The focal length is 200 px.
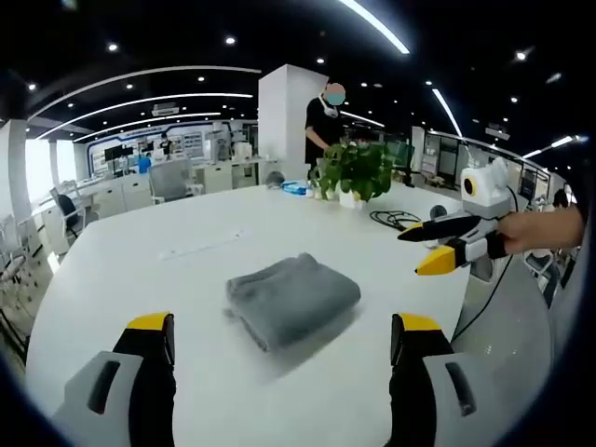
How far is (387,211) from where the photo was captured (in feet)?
2.72

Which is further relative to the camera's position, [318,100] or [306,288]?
[318,100]

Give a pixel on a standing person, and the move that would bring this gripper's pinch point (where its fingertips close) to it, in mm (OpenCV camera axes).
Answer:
[324,116], offset (295, -1019, 1412)

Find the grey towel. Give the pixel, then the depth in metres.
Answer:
(291, 300), 0.291 metres

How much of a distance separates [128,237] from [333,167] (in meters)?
0.86

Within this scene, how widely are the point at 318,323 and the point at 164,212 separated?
826 mm

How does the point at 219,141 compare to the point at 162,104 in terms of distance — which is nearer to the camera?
the point at 219,141

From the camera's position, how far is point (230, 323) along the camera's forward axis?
0.29 m

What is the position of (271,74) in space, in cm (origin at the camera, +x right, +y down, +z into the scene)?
(-39.7, -302.9, 307.9)

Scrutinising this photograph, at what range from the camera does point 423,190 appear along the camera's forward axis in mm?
1450

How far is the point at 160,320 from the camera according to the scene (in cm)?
7.8

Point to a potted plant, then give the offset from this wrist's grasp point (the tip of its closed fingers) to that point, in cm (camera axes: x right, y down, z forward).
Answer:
(354, 171), offset (25.3, -26.9, 61.5)

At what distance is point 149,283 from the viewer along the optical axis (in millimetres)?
346

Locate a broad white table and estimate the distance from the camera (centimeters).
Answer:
(140, 279), 35.1 centimeters

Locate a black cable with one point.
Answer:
(396,220)

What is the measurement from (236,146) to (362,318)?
3.62 metres

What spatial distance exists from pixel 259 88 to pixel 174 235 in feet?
13.94

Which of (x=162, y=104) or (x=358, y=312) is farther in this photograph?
(x=162, y=104)

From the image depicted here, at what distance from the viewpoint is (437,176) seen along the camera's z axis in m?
4.97

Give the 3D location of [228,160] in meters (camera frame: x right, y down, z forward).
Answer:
(-1.007, -1.059, 2.941)

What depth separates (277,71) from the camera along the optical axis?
2924 millimetres

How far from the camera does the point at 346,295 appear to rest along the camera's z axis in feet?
0.97
